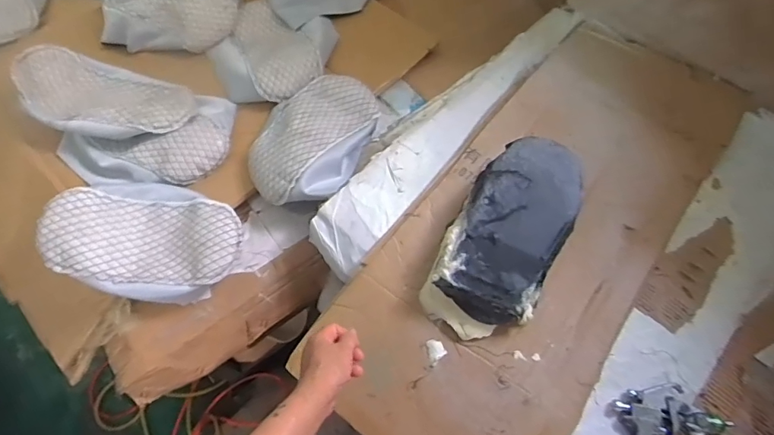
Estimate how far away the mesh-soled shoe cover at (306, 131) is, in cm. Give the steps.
Opposite edges: (349, 76), (277, 204)
Physical span ≈ 27.9 cm
Span in the image = √((349 - 277)² + (204 - 76)²) = 147 px
Focal length ≈ 470 px
Distance from the camera = focal length × physical span / span in the image = 470 × 27.9 / 147 = 89.2 cm
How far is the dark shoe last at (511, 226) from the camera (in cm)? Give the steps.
Opposite edges: (552, 140), (460, 338)
Physical span ≈ 33.5 cm
Span in the image = √((552 - 460)² + (338 - 140)²) = 218 px
Distance from the camera = focal length × physical span / span in the image = 470 × 33.5 / 218 = 72.2 cm
